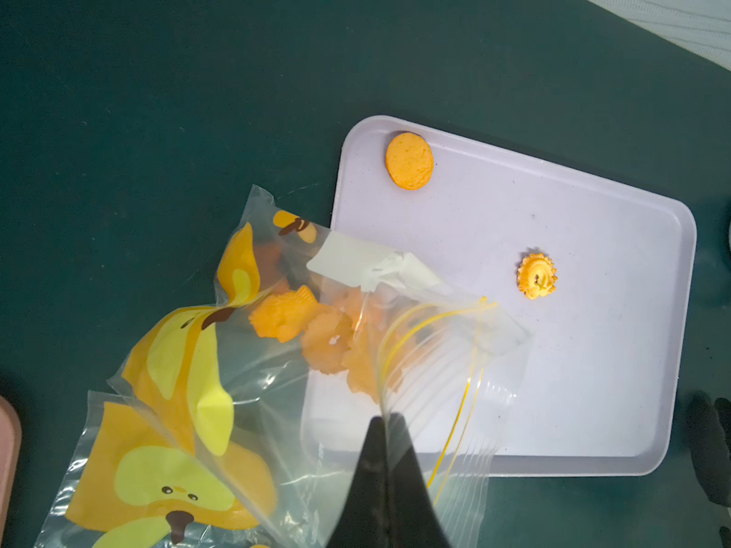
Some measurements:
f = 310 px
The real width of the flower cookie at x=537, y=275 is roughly 4.0 centimeters.
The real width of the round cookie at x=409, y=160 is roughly 4.1 centimeters.
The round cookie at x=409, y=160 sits 25.2 centimeters from the camera.
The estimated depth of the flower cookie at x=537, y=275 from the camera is 28.6 centimeters.
